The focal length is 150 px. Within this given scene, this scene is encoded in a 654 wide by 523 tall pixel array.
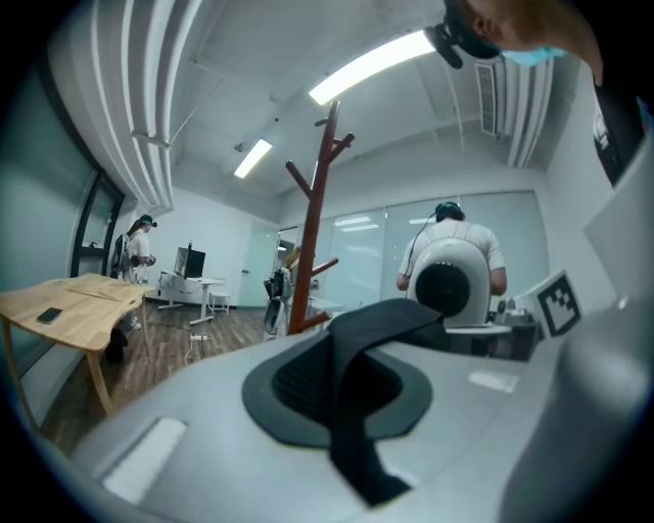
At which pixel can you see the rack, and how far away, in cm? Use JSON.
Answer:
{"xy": [311, 244], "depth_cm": 34.1}

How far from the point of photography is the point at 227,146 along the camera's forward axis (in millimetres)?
2534

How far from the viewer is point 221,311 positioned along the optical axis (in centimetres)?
336.3

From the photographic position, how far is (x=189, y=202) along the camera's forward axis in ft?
9.40

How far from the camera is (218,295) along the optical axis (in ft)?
10.35

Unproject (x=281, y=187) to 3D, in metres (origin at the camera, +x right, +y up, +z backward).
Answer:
(-1.394, 2.092, -4.233)

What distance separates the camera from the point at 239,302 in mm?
3832

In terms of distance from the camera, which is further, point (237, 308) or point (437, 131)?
point (237, 308)

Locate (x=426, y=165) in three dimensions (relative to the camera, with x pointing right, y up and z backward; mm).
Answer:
(1716, 1615, -2201)

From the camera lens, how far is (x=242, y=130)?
85.22 inches

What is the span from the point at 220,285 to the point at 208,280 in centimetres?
86.4

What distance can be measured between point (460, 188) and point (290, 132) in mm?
3010

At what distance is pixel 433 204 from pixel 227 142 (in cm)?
410.3

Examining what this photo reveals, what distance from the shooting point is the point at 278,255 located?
15.684 feet

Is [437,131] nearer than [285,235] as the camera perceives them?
Yes

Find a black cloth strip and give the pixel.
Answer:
[347,409]

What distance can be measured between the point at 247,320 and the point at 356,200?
364.5cm

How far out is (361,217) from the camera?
9.584 feet

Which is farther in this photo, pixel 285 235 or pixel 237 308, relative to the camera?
pixel 285 235
